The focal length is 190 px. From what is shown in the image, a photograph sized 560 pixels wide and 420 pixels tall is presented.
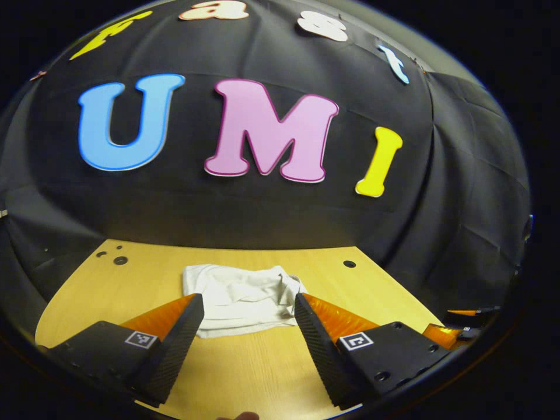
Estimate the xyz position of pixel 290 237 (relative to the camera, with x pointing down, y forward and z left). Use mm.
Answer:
(111, 669, -38)

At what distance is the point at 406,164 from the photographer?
62.2cm

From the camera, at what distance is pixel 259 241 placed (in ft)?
2.122

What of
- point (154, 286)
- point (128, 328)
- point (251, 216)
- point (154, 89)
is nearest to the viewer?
point (128, 328)

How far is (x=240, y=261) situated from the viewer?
60.0cm

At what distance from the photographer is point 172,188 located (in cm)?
45.0

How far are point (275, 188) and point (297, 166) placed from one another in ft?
0.323

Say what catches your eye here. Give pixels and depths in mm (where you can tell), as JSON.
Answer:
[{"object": "wooden table", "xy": [241, 373]}, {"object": "trousers", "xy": [241, 297], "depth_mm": 420}]

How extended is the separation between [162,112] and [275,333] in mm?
656

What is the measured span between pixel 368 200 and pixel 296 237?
324mm

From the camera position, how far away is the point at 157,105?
32.2cm

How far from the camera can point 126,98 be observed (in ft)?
0.900

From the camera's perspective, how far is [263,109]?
41.6cm

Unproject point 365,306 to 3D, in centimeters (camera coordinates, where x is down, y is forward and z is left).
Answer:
(31.7, 44.4, -26.6)

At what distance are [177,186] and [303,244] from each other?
19.90 inches

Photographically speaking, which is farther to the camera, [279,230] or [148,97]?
[279,230]

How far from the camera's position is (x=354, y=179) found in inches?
23.60

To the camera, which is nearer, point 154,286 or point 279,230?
point 154,286
